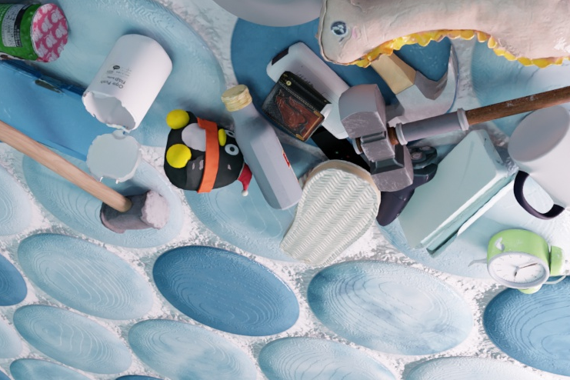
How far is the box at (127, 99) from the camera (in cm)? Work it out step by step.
Edges: (145, 35), (95, 177)
Actual size across the line of sight ≈ 18.2 cm
Apparent size = √((145 - 95)² + (177 - 35)²) = 151 px
Focal length ≈ 710 px
Distance from the camera = focal length × actual size / apparent size = 710 × 18.2 / 151 = 85.6 cm
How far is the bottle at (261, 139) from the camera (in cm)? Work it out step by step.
Edges: (232, 86), (289, 208)
Actual size across the line of sight ≈ 16.9 cm
Apparent size = √((289 - 232)² + (208 - 86)²) = 135 px
Distance from the camera = focal length × actual size / apparent size = 710 × 16.9 / 135 = 88.9 cm
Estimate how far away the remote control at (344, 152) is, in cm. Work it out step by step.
Edges: (310, 138), (370, 168)
Actual size across the line of sight ≈ 8.8 cm
Apparent size = √((370 - 310)² + (168 - 138)²) = 67 px
Distance from the camera = focal length × actual size / apparent size = 710 × 8.8 / 67 = 93.3 cm
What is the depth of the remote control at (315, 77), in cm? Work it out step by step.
Edges: (267, 64), (347, 137)
Actual size across the line of sight ≈ 12.9 cm
Apparent size = √((347 - 267)² + (137 - 64)²) = 108 px
Distance from the camera = focal length × actual size / apparent size = 710 × 12.9 / 108 = 84.8 cm
